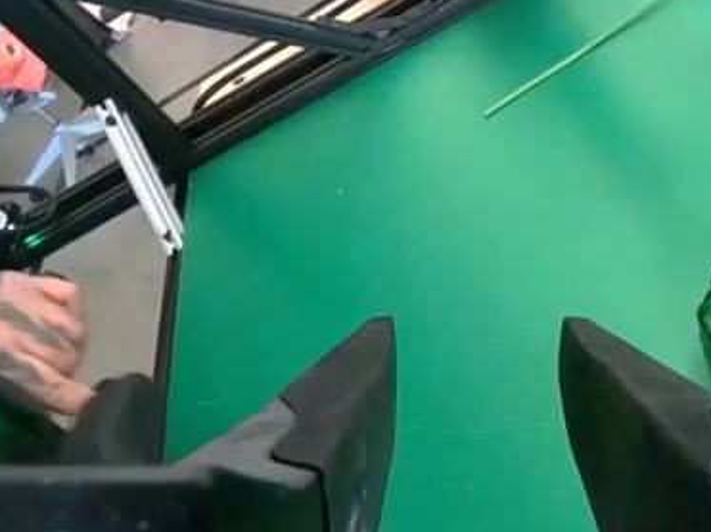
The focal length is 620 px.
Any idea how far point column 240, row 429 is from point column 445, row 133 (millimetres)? 434 mm
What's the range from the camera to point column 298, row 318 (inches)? 17.6 in
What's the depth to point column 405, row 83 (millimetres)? 546 mm
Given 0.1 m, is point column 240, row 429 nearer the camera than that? Yes
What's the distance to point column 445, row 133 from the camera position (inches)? 18.8 in
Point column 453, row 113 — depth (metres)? 0.487 m
